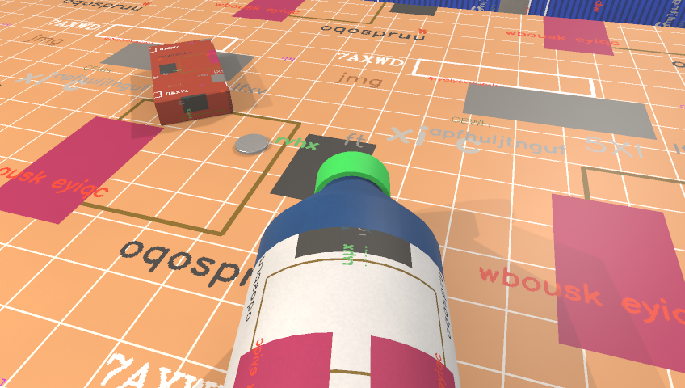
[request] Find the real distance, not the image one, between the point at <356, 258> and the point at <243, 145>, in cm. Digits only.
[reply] 16.3
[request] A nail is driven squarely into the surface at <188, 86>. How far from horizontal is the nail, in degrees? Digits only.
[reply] 90
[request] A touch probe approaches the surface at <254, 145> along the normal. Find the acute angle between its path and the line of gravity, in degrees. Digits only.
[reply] 0
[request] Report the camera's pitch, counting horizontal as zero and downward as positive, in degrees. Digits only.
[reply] 40
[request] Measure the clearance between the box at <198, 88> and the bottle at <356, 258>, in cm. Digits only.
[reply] 12.3
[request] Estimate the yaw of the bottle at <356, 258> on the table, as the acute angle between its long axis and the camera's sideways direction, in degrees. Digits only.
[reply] 87
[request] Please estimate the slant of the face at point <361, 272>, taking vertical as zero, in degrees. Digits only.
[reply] 85
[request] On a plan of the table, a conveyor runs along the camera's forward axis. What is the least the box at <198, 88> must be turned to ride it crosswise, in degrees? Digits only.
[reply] 71
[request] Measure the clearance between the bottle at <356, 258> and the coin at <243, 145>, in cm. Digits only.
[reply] 7.8
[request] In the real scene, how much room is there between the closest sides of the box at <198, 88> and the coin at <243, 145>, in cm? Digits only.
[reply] 3.0
